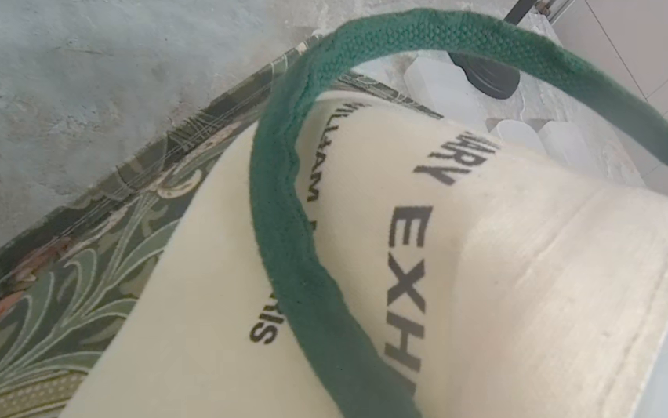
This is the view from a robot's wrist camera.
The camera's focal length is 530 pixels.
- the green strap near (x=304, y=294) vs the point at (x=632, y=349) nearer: point at (x=632, y=349)
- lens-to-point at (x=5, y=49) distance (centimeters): 37.1
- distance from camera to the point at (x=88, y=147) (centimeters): 35.9
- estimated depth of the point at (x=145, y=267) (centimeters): 16.7
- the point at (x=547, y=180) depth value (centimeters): 10.4
